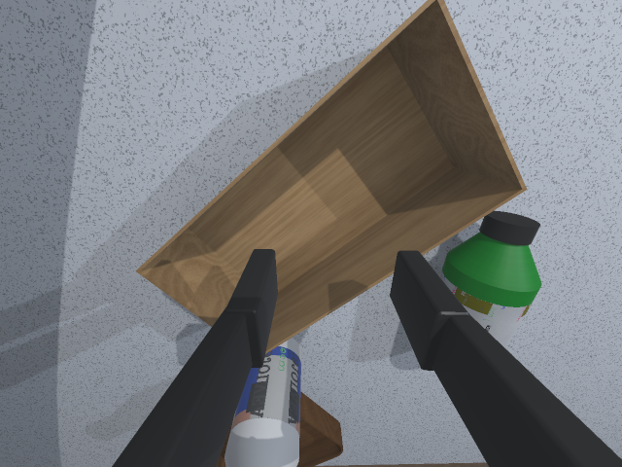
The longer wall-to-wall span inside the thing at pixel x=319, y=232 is 7 inches.
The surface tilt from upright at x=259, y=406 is 0 deg.
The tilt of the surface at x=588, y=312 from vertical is 90 deg.
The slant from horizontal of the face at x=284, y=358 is 90 deg.
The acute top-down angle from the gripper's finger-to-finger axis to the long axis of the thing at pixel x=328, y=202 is 40 deg.
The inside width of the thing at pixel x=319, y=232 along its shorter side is 4 inches.
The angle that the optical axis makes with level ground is 65 deg.
